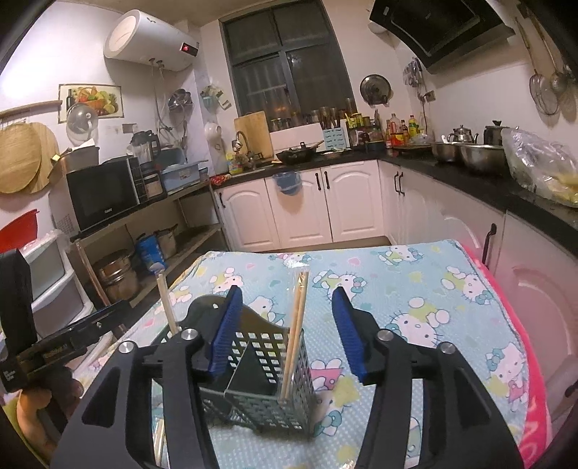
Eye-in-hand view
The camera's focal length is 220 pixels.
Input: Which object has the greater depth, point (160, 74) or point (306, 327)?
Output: point (160, 74)
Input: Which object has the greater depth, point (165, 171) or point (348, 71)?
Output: point (348, 71)
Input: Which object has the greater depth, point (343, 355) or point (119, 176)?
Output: point (119, 176)
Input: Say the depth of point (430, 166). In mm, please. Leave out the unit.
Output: 604
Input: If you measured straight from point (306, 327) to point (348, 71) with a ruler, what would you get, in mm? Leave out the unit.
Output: 2141
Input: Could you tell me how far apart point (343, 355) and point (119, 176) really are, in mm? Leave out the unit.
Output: 1134
